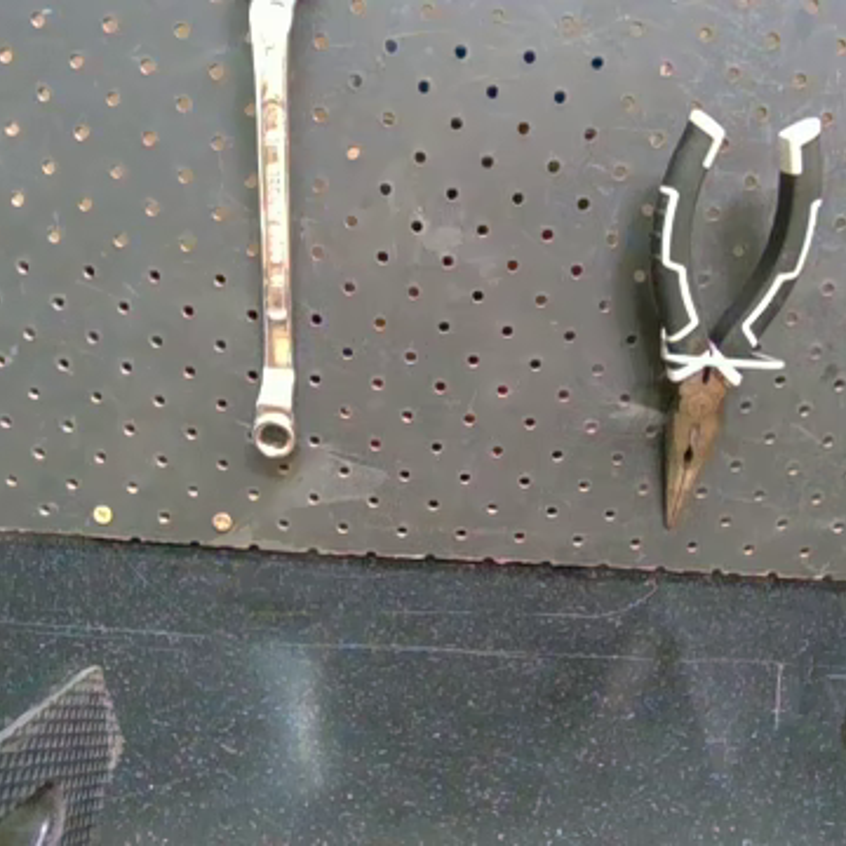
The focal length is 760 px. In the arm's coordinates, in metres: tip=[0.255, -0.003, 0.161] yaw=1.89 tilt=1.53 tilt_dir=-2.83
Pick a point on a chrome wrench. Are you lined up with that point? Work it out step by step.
Chrome wrench: pixel (283, 419)
Spot straight below the gripper: below the picture
Error right in the picture: about -0.078 m
Error up in the picture: about 0.195 m
Picture right, in the arm's axes = (cos(yaw), sin(yaw)) = (cos(1.89), sin(1.89)) = (-0.314, 0.949)
Picture up, in the arm's axes = (-sin(yaw), cos(yaw)) = (-0.949, -0.314)
Move = error right * picture right + error up * picture up = -0.078 * (-0.314, 0.949) + 0.195 * (-0.949, -0.314) = (-0.161, -0.135) m
Goal = tip + move = (0.255, -0.003) + (-0.161, -0.135) = (0.094, -0.138) m
Distance to move = sqrt((-0.161)^2 + (-0.135)^2) = 0.210 m
Lined up (within 0.02 m)? 0.210 >= 0.02, so no
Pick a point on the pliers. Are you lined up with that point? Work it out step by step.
Pliers: pixel (710, 351)
Spot straight below the gripper: below the picture
Error right in the picture: about 0.084 m
Error up in the picture: about 0.203 m
Picture right, in the arm's axes = (cos(yaw), sin(yaw)) = (cos(1.89), sin(1.89)) = (-0.314, 0.949)
Picture up, in the arm's axes = (-sin(yaw), cos(yaw)) = (-0.949, -0.314)
Move = error right * picture right + error up * picture up = 0.084 * (-0.314, 0.949) + 0.203 * (-0.949, -0.314) = (-0.219, 0.016) m
Goal = tip + move = (0.255, -0.003) + (-0.219, 0.016) = (0.036, 0.013) m
Distance to move = sqrt((-0.219)^2 + 0.016^2) = 0.220 m
Lined up (within 0.02 m)? 0.220 >= 0.02, so no
